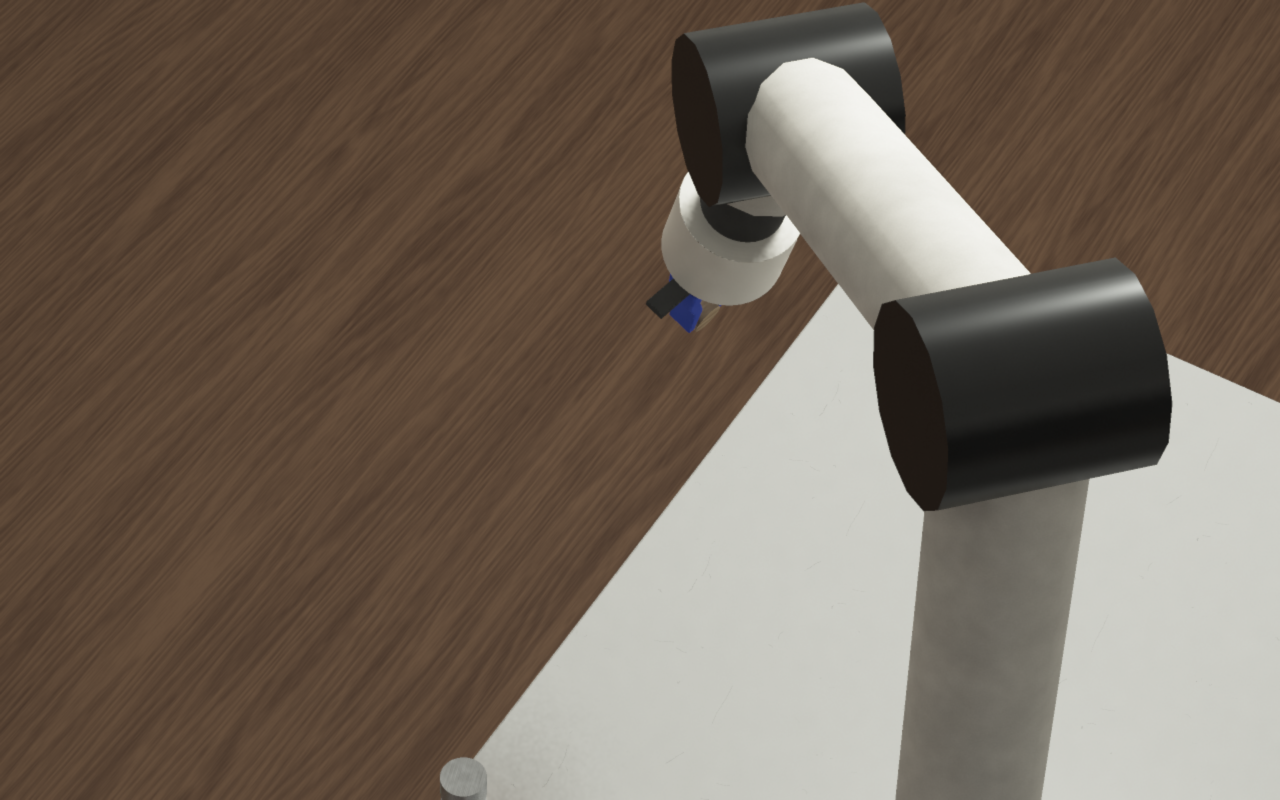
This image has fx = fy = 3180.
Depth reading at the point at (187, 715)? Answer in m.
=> 3.25
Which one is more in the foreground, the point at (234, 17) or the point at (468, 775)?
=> point at (468, 775)
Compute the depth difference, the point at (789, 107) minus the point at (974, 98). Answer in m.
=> -2.05
